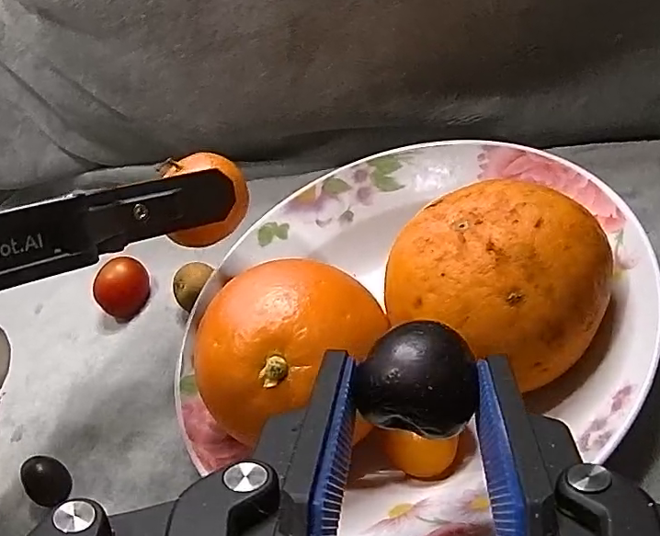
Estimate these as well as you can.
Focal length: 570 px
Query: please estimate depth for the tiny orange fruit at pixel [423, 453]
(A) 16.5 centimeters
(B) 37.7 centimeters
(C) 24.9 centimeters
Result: A
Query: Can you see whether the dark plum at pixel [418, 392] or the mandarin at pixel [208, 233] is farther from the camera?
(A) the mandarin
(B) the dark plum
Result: A
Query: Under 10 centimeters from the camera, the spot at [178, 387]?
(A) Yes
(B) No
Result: B
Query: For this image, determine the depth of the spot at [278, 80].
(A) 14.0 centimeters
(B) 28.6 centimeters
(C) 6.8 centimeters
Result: B
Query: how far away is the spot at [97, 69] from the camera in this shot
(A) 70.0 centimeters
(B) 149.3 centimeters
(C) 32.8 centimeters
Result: C
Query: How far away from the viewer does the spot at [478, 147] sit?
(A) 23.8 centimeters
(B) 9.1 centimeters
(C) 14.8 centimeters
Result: A
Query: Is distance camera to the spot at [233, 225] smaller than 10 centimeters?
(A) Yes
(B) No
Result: B
